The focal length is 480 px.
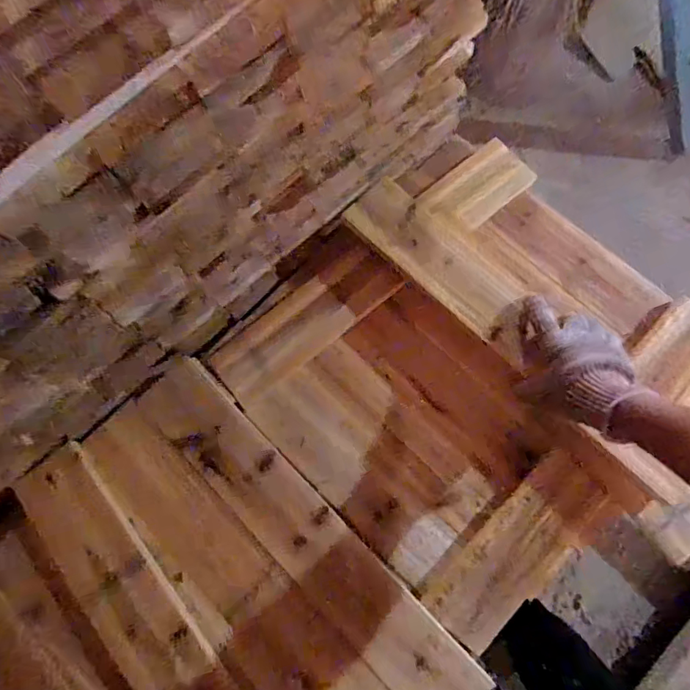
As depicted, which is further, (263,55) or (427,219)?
(427,219)

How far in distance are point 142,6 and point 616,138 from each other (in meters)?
1.439

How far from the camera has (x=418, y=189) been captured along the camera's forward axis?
68.4cm

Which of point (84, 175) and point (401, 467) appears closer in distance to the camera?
point (84, 175)

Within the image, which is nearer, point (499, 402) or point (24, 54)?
point (24, 54)

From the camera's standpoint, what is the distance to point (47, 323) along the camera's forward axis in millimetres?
439

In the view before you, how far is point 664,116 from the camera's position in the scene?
128.9cm

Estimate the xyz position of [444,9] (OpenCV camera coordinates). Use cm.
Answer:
(9.7, -32.6, 47.8)

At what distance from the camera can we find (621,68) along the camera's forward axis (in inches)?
60.58

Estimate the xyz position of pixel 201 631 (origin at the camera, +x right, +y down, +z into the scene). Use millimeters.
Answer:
(-161, 322, 531)

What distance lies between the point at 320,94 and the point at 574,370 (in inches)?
14.43

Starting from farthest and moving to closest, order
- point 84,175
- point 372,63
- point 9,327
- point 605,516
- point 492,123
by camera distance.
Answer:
point 492,123, point 605,516, point 372,63, point 9,327, point 84,175

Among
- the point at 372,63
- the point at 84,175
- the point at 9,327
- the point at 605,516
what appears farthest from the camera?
the point at 605,516

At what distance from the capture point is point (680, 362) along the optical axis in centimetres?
61.0

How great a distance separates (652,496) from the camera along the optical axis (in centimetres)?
55.2

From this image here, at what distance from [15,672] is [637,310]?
0.883 meters

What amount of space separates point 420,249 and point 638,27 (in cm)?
138.8

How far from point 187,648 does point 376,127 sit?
62.2cm

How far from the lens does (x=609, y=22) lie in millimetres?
1475

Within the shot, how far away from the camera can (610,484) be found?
568 millimetres

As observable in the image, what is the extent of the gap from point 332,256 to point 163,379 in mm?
276

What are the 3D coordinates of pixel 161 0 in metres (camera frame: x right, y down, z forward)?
(-0.110, -0.206, 0.296)

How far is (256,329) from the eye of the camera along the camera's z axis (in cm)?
65.4
